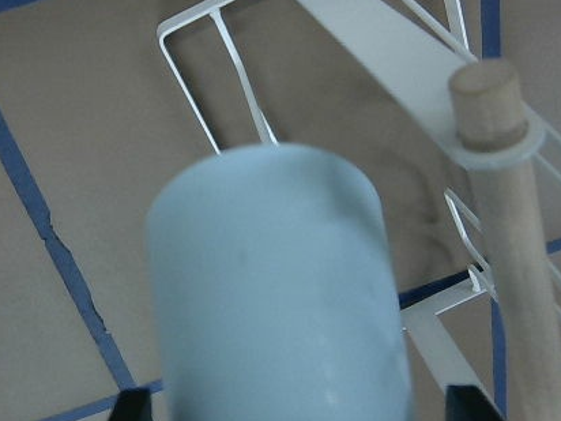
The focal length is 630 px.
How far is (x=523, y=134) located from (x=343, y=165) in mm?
45

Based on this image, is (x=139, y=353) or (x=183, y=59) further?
(x=139, y=353)

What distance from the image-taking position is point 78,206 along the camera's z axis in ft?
1.012

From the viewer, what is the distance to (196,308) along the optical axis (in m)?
0.145

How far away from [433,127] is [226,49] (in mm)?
160

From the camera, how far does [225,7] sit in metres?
0.272

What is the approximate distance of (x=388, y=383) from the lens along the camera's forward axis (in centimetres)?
14.5

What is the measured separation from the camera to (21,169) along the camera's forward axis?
0.290 metres

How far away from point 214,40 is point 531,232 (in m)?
0.178

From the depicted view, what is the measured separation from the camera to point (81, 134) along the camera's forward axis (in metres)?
0.289

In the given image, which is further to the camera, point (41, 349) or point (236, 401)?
point (41, 349)

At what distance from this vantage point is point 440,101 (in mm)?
150

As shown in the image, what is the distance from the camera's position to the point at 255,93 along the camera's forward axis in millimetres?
298

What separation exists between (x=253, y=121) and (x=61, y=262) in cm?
12.2

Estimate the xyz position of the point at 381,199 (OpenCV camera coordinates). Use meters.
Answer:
(0.056, -0.006, 0.352)

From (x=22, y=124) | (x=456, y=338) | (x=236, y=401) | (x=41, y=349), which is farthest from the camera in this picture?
(x=456, y=338)

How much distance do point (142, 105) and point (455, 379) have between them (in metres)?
0.221

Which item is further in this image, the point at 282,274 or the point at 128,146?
the point at 128,146

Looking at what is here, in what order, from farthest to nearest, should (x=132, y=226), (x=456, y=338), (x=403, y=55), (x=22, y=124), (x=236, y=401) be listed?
(x=456, y=338) → (x=132, y=226) → (x=22, y=124) → (x=403, y=55) → (x=236, y=401)

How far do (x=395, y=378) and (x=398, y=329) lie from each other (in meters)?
0.013

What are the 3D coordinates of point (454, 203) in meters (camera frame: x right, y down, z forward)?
(0.098, -0.004, 0.363)

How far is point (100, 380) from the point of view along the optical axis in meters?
0.373

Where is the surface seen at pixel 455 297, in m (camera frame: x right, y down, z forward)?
(0.106, 0.053, 0.393)
